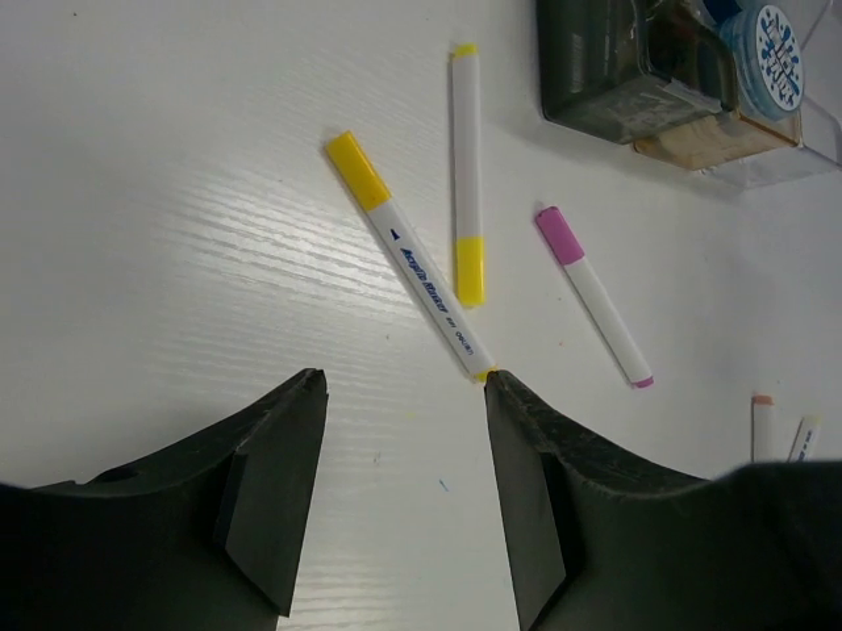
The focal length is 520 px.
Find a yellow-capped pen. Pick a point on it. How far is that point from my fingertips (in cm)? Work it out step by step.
Where the fingertips would meet: pixel (404, 379), depth ≈ 14.9 cm
Yellow-capped pen: pixel (466, 55), depth ≈ 23.6 cm
Forward = object depth − fingertip depth = 23.6 − 14.9 = 8.7 cm
Right of the fingertips ≈ 2.5 cm
Down from the fingertips ≈ -14.0 cm
Straight-line distance = √(forward² + right² + down²) = √(8.7² + 2.5² + (-14.0)²) = 16.7 cm
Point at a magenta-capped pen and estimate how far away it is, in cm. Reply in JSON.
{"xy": [550, 222], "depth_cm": 26.4}
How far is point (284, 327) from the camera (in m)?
0.187
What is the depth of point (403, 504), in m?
0.210
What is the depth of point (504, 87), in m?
0.260
